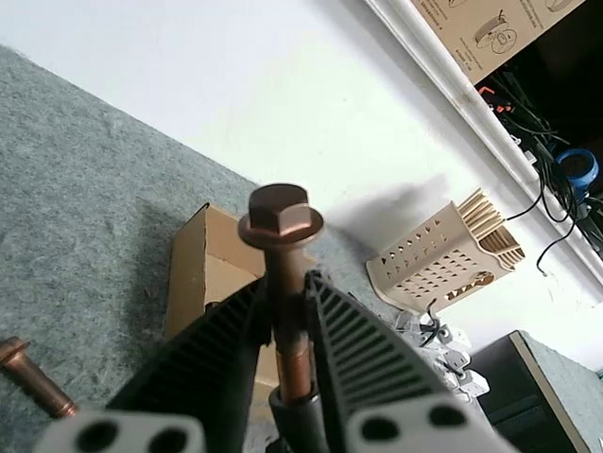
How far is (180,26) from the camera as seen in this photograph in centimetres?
40.0

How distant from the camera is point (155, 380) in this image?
8.9 cm

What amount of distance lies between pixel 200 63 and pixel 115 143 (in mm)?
123

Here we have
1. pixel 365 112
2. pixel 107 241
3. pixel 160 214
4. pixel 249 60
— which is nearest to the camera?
pixel 107 241

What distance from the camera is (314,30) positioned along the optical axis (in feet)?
1.40

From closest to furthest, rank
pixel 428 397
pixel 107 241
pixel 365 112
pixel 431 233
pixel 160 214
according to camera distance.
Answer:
1. pixel 428 397
2. pixel 107 241
3. pixel 160 214
4. pixel 365 112
5. pixel 431 233

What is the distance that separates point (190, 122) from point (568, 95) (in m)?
0.59

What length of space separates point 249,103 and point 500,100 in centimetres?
35.6

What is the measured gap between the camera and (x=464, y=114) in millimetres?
545

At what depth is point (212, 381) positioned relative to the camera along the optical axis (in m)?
0.09

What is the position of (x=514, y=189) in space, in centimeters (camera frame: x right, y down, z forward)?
(33.0, -5.7, 66.2)

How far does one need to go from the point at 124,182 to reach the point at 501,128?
1.556ft

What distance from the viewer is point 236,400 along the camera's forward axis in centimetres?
8.9

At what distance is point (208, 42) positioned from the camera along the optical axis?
1.366ft

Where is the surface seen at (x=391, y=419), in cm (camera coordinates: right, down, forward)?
(1.6, 3.3, 7.4)

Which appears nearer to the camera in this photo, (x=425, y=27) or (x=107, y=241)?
(x=107, y=241)

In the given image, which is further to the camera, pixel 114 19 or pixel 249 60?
pixel 249 60

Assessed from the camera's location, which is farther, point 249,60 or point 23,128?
point 249,60

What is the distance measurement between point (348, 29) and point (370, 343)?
40.6cm

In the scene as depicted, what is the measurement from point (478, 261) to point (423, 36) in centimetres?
30.5

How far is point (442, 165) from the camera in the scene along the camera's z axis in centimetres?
60.9

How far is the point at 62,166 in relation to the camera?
319 millimetres

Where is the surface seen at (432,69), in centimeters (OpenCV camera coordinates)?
(14.9, -17.9, 48.8)
